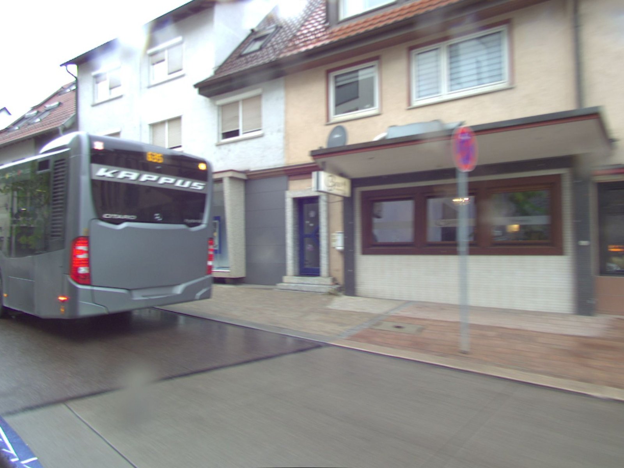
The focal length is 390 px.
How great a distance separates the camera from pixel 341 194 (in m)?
9.96

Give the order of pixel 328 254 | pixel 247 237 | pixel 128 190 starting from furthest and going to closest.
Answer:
pixel 247 237, pixel 328 254, pixel 128 190

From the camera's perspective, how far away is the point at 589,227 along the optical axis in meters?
6.85

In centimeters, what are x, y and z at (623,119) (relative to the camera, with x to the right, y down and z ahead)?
(541, -193, 684)

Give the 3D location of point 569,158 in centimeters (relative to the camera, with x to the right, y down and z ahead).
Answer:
(457, -130, 698)

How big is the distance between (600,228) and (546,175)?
1.27m

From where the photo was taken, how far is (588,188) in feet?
22.3

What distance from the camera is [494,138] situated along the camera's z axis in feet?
22.1

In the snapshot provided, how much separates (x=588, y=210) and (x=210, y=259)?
6812mm

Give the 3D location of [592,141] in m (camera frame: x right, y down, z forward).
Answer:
(4.69, -1.50, 6.58)

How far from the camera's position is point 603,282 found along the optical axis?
6.94 m

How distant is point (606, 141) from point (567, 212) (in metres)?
1.27

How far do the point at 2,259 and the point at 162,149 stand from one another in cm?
352

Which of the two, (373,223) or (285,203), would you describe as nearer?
(373,223)

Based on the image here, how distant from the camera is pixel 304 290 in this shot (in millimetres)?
9884

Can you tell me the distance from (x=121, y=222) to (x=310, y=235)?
17.6 ft

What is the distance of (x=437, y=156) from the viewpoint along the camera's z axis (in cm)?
759

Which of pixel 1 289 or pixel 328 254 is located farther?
pixel 328 254

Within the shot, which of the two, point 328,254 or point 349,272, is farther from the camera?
point 328,254

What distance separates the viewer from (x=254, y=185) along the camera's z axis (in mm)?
11405

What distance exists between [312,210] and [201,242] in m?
4.28

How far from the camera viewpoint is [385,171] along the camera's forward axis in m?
8.61

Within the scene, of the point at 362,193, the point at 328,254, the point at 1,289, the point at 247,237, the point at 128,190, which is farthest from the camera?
the point at 247,237
